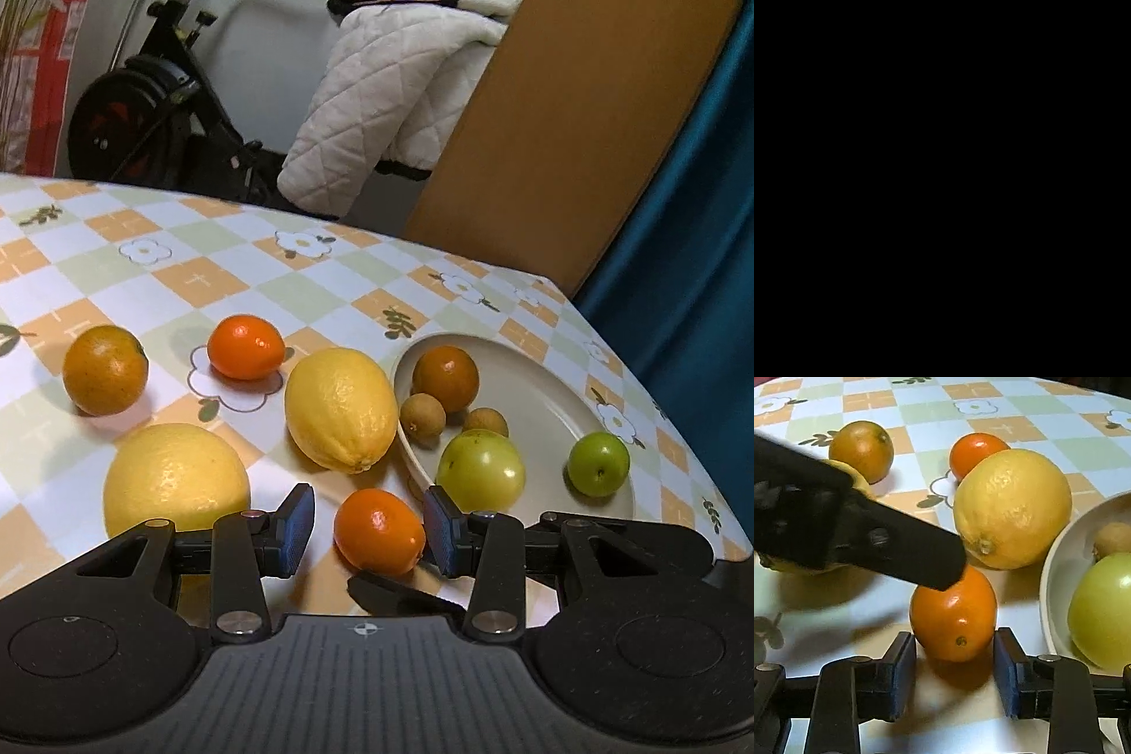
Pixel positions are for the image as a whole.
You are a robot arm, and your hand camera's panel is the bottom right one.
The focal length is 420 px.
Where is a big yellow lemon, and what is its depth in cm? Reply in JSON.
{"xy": [1012, 507], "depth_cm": 18.3}
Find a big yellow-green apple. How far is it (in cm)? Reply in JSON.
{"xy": [1128, 611], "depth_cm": 13.5}
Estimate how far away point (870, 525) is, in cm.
10.4
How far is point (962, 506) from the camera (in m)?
0.196
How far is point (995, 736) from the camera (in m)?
0.143
